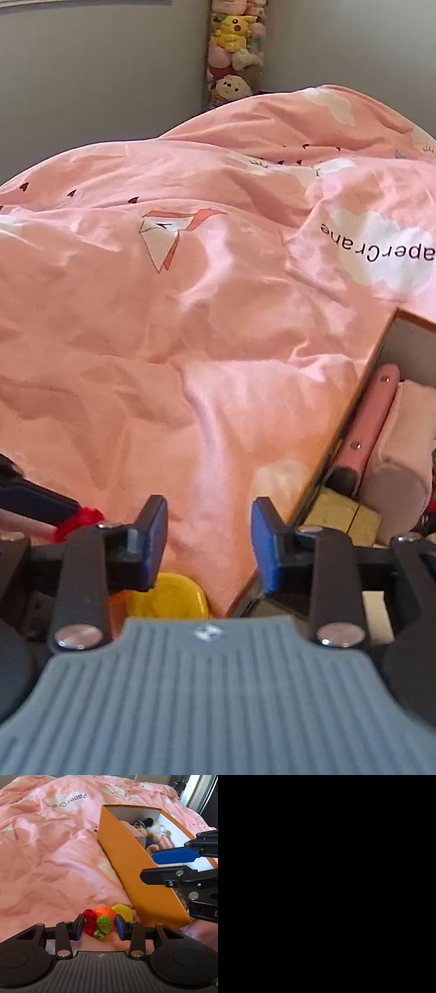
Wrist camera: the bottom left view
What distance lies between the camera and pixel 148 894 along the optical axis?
20.5 cm

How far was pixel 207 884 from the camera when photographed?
71 mm

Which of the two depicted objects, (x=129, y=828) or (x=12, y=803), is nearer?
(x=129, y=828)

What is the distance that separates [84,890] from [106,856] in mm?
119

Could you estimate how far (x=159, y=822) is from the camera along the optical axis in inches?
14.61

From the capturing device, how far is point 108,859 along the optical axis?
1.041ft

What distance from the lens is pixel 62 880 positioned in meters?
0.25

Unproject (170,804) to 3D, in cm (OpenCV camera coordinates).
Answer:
(46.6, -59.0, 70.8)

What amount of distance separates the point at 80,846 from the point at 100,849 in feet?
0.17

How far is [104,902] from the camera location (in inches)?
9.76

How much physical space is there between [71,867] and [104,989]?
9.96 inches

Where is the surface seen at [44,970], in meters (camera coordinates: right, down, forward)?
(-0.029, 0.039, 0.041)

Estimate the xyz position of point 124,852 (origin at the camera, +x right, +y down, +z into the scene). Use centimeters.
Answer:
(3.0, -6.2, 24.1)

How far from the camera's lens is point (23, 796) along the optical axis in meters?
0.47

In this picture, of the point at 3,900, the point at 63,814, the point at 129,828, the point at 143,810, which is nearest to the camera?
the point at 3,900

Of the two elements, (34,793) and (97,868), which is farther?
(34,793)

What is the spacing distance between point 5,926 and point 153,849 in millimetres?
335

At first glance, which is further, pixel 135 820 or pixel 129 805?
pixel 135 820

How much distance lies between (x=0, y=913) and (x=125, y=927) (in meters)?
0.17

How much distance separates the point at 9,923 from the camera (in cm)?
12.8

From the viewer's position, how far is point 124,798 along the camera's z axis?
0.57 m

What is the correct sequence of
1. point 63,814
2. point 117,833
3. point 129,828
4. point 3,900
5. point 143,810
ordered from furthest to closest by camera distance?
point 63,814 → point 143,810 → point 129,828 → point 117,833 → point 3,900

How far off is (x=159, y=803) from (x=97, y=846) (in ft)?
2.27
